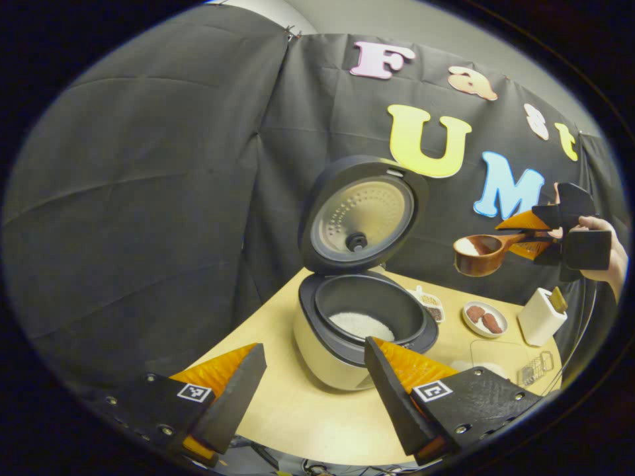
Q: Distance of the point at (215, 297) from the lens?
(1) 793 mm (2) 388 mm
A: (1) 793 mm
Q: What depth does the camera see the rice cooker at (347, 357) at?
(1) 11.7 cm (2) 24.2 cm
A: (2) 24.2 cm
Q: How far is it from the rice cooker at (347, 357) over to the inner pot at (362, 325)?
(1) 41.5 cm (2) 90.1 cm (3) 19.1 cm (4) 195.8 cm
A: (3) 19.1 cm
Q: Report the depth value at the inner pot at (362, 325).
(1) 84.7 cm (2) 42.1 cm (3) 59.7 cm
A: (2) 42.1 cm
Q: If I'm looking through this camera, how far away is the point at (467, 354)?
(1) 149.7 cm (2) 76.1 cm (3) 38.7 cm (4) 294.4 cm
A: (3) 38.7 cm
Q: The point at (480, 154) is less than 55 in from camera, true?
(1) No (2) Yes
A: (2) Yes
